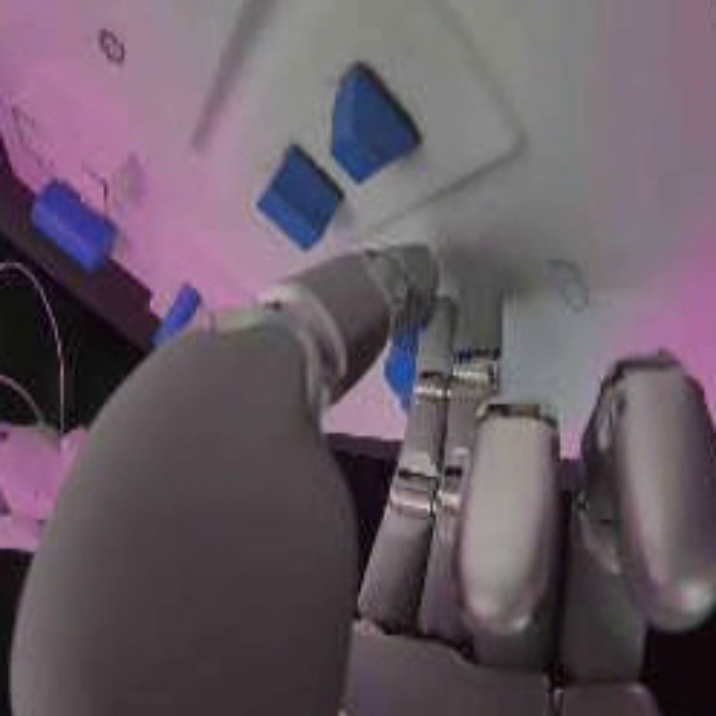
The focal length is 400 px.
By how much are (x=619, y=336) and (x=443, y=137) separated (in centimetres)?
8.6

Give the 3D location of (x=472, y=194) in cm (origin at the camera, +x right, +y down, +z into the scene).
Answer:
(3.4, -4.0, 11.2)

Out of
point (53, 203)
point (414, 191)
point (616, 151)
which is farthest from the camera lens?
point (53, 203)

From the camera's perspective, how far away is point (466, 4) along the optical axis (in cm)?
7.4

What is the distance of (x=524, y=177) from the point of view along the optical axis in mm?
100

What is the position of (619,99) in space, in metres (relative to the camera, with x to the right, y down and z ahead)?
(0.059, -0.048, 0.072)

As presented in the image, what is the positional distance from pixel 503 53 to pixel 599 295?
71 millimetres

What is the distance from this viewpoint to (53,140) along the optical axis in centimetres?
15.5

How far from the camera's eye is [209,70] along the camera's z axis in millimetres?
107

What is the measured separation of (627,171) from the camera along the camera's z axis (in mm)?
83

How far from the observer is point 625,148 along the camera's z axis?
0.079 meters

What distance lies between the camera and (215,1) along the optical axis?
3.42 inches

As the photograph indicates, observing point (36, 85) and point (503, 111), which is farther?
point (36, 85)

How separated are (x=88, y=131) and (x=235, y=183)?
3.52 inches

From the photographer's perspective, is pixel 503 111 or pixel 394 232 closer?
pixel 503 111

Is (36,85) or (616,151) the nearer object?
(616,151)

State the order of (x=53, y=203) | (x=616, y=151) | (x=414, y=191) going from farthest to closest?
(x=53, y=203), (x=414, y=191), (x=616, y=151)

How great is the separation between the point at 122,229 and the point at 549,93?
28.1cm

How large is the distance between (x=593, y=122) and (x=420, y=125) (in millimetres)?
43

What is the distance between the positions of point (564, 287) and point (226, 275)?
0.605ft

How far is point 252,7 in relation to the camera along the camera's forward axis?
0.089 m

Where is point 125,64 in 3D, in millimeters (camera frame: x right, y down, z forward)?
(-84, -89, 116)

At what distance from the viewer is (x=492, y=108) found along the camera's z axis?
8.4 cm
